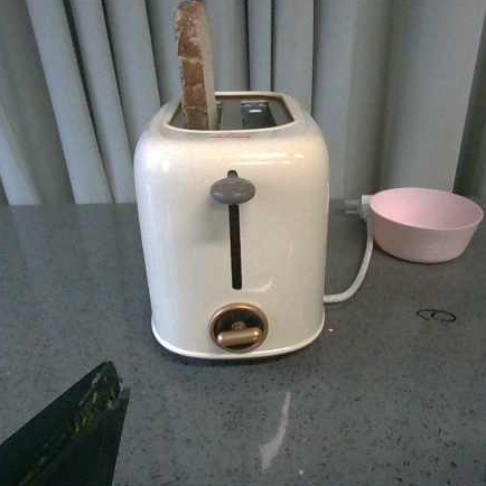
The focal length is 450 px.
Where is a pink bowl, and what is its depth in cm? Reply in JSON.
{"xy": [409, 227], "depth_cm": 43.5}
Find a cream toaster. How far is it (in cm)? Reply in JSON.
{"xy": [232, 196], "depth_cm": 22.9}
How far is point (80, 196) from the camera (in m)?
0.61
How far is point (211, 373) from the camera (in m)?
0.32
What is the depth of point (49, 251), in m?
0.49
